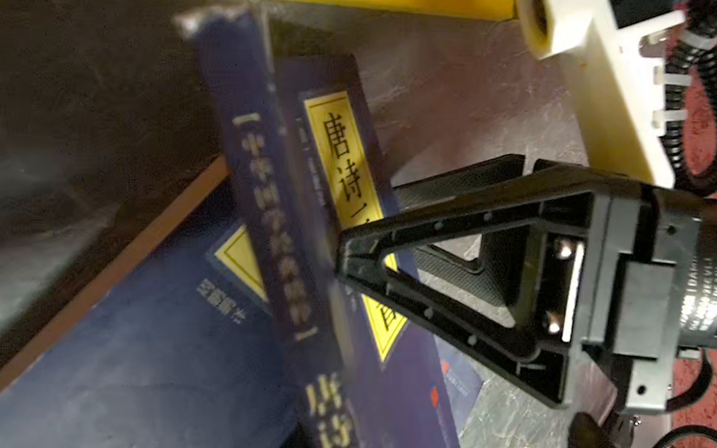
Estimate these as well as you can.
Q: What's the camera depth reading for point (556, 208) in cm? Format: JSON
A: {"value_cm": 12}
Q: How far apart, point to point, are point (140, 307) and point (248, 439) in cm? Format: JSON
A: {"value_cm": 7}
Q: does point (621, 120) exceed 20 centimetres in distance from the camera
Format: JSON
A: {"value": false}
